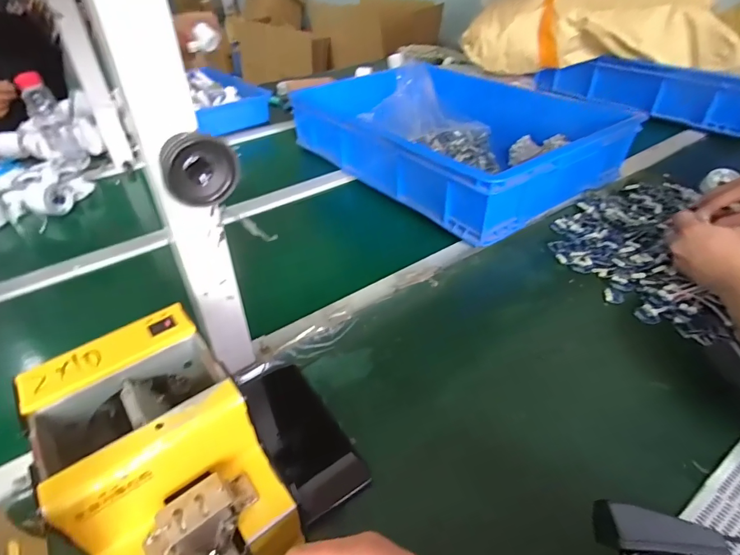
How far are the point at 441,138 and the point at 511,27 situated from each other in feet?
1.656

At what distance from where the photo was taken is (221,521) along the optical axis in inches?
10.81

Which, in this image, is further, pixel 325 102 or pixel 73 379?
pixel 325 102

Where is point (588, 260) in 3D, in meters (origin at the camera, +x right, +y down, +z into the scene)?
(0.327, -0.025, 0.638)

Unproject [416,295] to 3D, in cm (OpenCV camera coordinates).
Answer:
(6.3, 2.5, 57.7)

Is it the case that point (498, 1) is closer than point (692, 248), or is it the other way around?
point (692, 248)

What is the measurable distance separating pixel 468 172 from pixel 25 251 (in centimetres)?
83.0

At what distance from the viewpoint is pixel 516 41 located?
1.131m

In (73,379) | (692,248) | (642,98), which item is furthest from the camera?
(642,98)

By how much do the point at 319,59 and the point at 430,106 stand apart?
189.3cm

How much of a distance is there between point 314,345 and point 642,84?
43.29 inches

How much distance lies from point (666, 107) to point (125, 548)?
132.0cm

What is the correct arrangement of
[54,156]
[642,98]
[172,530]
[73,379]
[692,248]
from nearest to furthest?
[172,530] < [73,379] < [692,248] < [54,156] < [642,98]

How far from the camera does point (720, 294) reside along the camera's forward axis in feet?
1.739

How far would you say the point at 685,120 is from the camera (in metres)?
1.030

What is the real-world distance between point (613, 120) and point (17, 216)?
112.2 cm

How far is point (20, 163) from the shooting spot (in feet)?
3.116

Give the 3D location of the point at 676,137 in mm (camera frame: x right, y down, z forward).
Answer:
(739, -341, 1041)

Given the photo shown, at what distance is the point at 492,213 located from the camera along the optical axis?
0.627 m

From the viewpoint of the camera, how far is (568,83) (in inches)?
50.46

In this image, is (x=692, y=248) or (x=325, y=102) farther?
(x=325, y=102)

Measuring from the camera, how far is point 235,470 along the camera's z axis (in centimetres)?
30.4

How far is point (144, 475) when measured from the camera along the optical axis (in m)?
0.256
